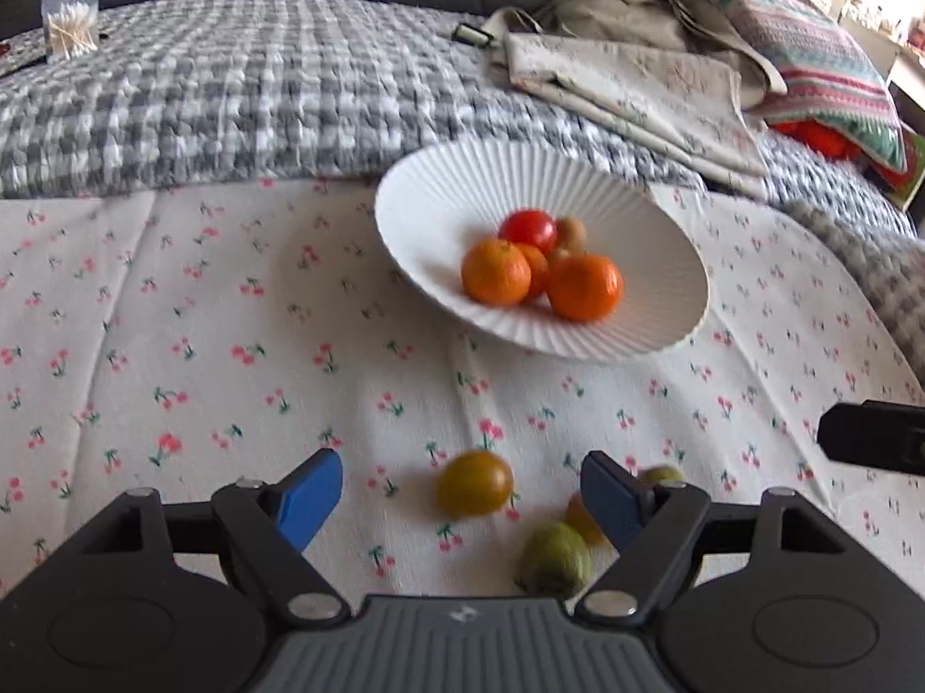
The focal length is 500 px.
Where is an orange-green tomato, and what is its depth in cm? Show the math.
Pixel: (477, 478)
Edge pixels: (437, 486), (512, 479)
Size in the image = sqrt((512 - 437)**2 + (486 - 479)**2) = 75 px
Real size ~ 3.1 cm
Depth = focal length * real size / size in the image = 500 * 3.1 / 75 = 20.7 cm
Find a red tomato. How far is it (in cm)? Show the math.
Pixel: (530, 226)
Edge pixels: (506, 219), (558, 238)
Size in the image = sqrt((558 - 506)**2 + (238 - 219)**2) = 55 px
Real size ~ 3.6 cm
Depth = focal length * real size / size in the image = 500 * 3.6 / 55 = 32.7 cm
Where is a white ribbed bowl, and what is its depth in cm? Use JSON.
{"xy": [443, 198], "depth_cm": 32.8}
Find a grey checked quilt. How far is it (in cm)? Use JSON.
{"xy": [204, 89], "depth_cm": 32.2}
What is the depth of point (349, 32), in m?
0.478
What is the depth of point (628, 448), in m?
0.249
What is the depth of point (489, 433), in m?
0.239
